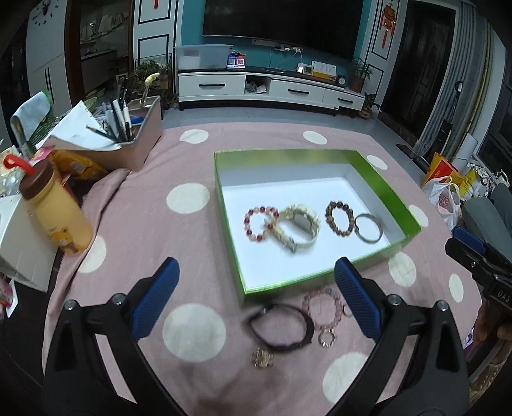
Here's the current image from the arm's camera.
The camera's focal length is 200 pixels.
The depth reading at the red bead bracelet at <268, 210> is 29.9 centimeters.
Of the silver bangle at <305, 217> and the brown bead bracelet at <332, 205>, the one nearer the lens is the silver bangle.
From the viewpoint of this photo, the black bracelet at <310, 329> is 17.7 centimeters away.
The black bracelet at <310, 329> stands 1.7 centimeters high.
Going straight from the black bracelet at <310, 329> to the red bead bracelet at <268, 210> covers 18.0 centimeters.
